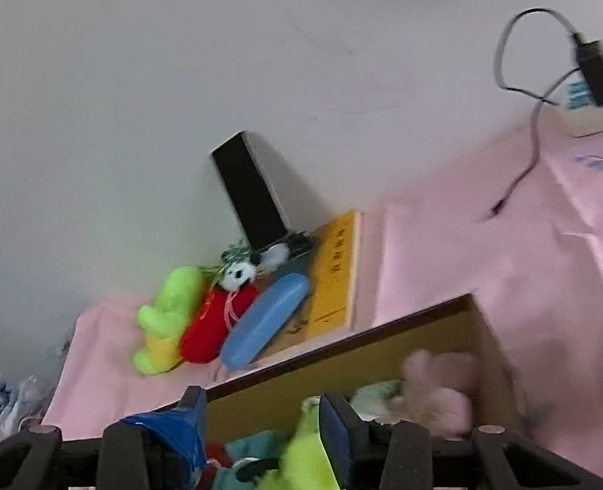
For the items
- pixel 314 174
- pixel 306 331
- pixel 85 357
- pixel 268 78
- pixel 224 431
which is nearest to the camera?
pixel 224 431

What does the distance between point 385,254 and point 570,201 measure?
23.1cm

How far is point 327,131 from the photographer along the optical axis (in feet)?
2.129

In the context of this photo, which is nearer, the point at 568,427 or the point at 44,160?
the point at 568,427

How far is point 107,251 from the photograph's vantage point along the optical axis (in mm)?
826

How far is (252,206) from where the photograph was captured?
0.668 m

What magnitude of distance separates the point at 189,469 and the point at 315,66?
58.0 cm

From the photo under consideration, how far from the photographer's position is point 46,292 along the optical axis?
91.3 centimetres

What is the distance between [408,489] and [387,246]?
0.529 m

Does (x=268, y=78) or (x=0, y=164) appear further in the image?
(x=0, y=164)

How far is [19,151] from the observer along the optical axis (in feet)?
2.387

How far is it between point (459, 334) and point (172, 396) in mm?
489

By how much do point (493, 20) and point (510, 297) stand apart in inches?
14.12

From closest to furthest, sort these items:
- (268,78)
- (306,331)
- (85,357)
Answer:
(306,331) < (268,78) < (85,357)

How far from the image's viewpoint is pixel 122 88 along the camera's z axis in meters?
0.646

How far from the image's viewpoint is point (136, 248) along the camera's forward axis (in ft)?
2.667

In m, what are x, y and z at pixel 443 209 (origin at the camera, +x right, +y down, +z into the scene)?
(0.178, -0.045, 0.577)

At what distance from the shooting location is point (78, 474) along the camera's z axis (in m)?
0.080

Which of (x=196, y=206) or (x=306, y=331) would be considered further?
(x=196, y=206)

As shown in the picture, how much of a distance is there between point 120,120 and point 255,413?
0.508 metres

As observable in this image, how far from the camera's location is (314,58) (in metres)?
0.593

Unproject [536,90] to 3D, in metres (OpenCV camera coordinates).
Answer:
(0.316, -0.211, 0.558)

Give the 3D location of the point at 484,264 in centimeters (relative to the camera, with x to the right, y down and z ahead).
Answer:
(18.5, 1.7, 45.7)
